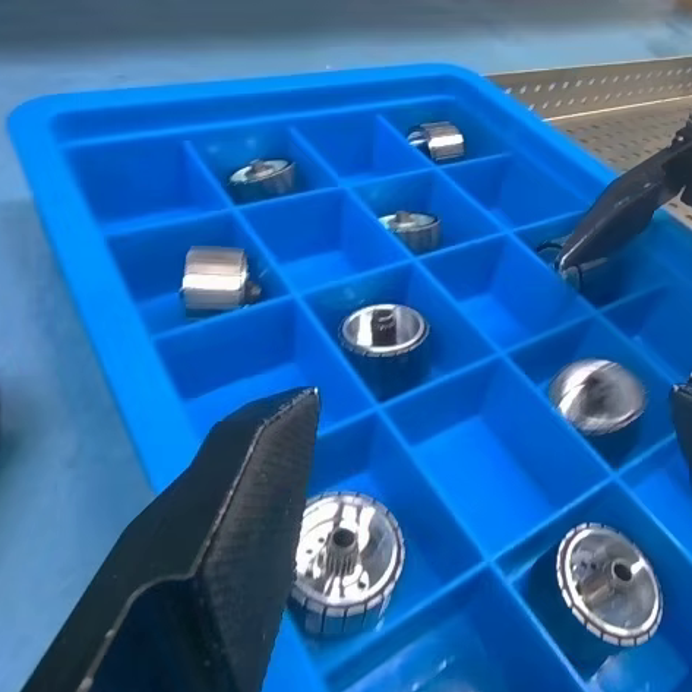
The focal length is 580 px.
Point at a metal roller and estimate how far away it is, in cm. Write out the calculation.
Pixel: (351, 547)
Edge pixels: (340, 633), (357, 494)
Apparent span = √((357 - 340)² + (633 - 494)²) = 140 px
True span ≈ 3.8 cm
Depth = focal length · true span / apparent span = 580 · 3.8 / 140 = 15.7 cm
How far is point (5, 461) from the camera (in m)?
0.185
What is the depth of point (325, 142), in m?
0.298
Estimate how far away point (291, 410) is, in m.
0.090
